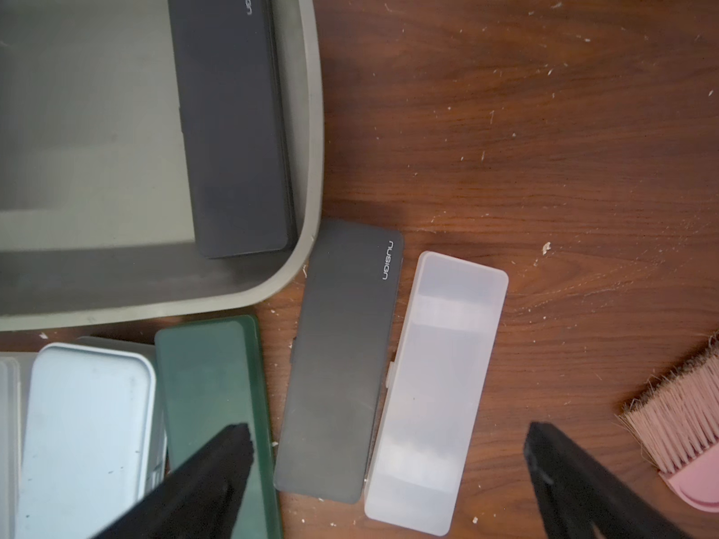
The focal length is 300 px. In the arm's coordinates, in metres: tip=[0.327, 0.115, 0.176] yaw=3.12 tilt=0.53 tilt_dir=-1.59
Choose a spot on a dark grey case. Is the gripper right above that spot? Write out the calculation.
Dark grey case: at (343, 364)
Where the gripper would land: (374, 354)
Gap right in the picture ≈ -0.024 m
Gap up in the picture ≈ -0.008 m
Picture right, in the arm's axes = (cos(yaw), sin(yaw)) = (cos(3.12), sin(3.12)) = (-1.000, 0.022)
Picture up, in the arm's axes = (-sin(yaw), cos(yaw)) = (-0.022, -1.000)
Move = gap right × picture right + gap up × picture up = -0.024 × (-1.000, 0.022) + (-0.008) × (-0.022, -1.000) = (0.024, 0.007) m
Target = tip + move = (0.327, 0.115) + (0.024, 0.007) = (0.351, 0.122) m
Distance to move = √(0.024² + 0.007²) = 0.025 m
Lined up (within 0.02 m)? 0.025 ≥ 0.02, so no
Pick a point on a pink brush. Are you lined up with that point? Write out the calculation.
Pink brush: at (716, 420)
Where the gripper would land: (374, 354)
Gap right in the picture ≈ 0.280 m
Gap up in the picture ≈ -0.051 m
Picture right, in the arm's axes = (cos(yaw), sin(yaw)) = (cos(3.12), sin(3.12)) = (-1.000, 0.022)
Picture up, in the arm's axes = (-sin(yaw), cos(yaw)) = (-0.022, -1.000)
Move = gap right × picture right + gap up × picture up = 0.280 × (-1.000, 0.022) + (-0.051) × (-0.022, -1.000) = (-0.279, 0.057) m
Target = tip + move = (0.327, 0.115) + (-0.279, 0.057) = (0.048, 0.172) m
Distance to move = √((-0.279)² + 0.057²) = 0.285 m
Lined up (within 0.02 m)? 0.285 ≥ 0.02, so no
